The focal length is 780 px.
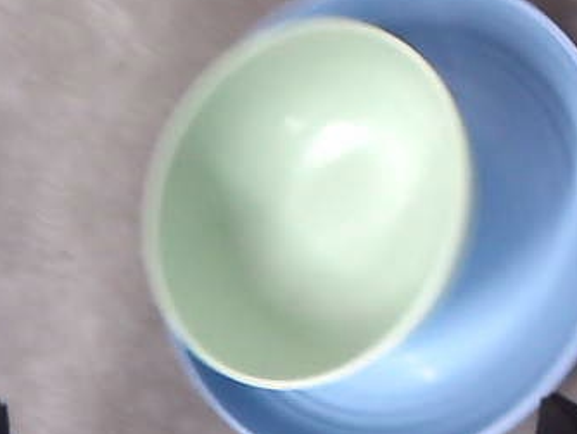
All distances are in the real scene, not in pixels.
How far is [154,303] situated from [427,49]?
0.581 feet

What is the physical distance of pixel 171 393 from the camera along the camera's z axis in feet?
1.212

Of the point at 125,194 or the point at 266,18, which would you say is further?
the point at 125,194

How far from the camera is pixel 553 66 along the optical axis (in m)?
0.282

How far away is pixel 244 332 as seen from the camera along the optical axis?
12.05 inches

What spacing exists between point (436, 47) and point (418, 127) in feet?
0.145

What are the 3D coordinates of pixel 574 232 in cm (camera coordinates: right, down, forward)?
(10.3, 0.6, 28.3)

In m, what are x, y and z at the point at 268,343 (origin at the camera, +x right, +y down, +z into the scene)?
(-0.008, 0.049, 0.301)

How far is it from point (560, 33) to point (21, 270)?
1.023 feet

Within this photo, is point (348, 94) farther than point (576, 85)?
Yes

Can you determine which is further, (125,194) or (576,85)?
(125,194)

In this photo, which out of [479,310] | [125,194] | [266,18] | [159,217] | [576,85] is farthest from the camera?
[125,194]

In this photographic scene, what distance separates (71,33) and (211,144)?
0.577 ft

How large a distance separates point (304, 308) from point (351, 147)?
7.1cm

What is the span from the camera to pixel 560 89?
0.929ft

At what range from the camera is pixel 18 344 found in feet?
1.415

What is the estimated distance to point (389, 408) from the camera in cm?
30.8

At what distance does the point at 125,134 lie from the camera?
16.33 inches

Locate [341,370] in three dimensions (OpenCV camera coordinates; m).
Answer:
(0.018, 0.051, 0.258)

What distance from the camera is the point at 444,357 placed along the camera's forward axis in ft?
0.992

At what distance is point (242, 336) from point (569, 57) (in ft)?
0.511

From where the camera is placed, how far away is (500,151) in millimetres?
305

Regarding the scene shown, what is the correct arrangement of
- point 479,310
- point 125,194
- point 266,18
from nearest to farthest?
point 479,310 → point 266,18 → point 125,194
